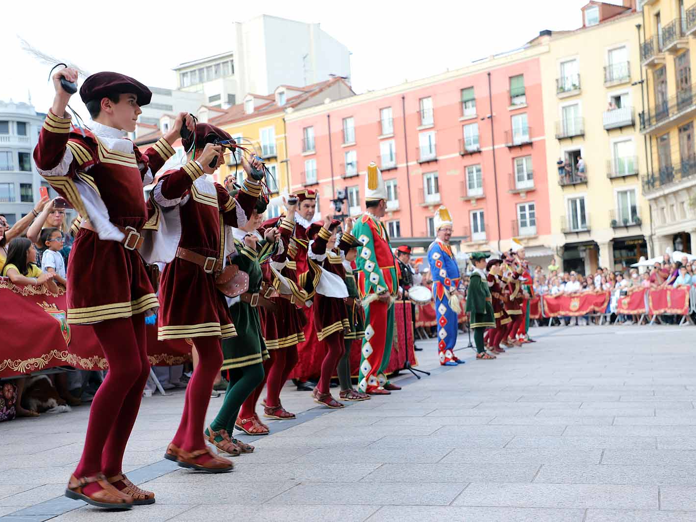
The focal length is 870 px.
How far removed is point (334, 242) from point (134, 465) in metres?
3.26

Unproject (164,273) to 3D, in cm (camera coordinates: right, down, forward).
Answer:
(-117, 8, 557)

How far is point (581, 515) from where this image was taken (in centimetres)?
398

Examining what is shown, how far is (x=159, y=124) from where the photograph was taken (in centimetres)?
6758

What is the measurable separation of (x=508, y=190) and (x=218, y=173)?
1770 cm

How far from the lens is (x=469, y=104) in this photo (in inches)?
2100

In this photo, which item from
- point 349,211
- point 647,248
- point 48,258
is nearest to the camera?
point 48,258

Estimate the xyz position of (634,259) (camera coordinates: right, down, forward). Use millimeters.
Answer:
(15931, -109, 48353)

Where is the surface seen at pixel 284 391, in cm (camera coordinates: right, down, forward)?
(-80, 165, 1102)

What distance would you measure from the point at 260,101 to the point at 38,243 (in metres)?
56.4

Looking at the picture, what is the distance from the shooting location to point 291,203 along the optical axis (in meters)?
7.73

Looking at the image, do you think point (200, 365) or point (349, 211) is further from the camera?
point (349, 211)

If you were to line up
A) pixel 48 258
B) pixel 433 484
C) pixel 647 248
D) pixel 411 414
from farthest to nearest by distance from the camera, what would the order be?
pixel 647 248, pixel 48 258, pixel 411 414, pixel 433 484

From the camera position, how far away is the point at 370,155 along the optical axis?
57712mm

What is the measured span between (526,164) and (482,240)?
5287 mm

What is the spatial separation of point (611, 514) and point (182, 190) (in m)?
2.91

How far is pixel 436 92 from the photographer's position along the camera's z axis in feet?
179

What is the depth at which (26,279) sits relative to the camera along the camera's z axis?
29.9ft

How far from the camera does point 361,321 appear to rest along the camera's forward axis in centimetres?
921

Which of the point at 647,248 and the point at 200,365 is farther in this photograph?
the point at 647,248

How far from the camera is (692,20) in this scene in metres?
41.2

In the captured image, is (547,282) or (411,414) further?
(547,282)

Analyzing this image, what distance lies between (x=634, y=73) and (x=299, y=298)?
43620mm
